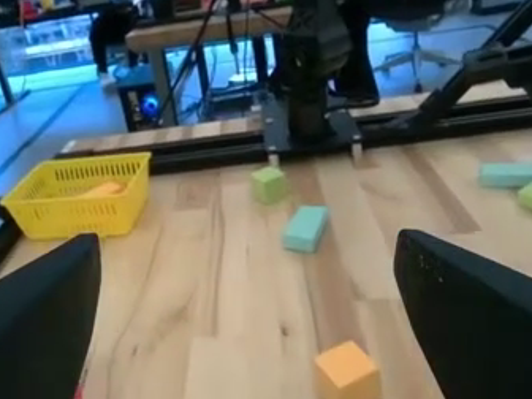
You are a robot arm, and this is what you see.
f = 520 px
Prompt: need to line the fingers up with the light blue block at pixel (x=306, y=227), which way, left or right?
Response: right

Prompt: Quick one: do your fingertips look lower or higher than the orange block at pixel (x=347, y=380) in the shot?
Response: higher

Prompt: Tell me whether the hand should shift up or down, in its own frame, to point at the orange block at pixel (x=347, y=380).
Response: down

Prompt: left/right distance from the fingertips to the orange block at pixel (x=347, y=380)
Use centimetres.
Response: 8.0 right

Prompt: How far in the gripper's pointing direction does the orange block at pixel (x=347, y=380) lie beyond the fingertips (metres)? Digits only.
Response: 0.153

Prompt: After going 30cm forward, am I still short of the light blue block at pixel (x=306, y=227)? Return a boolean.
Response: true

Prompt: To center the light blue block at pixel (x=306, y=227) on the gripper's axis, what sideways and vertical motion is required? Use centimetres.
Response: 9.3 right, then 17.3 down

